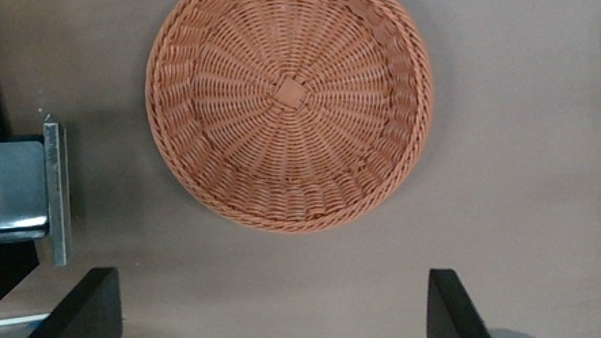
Distance of the basket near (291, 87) from the lens?
=> 22.6 inches.
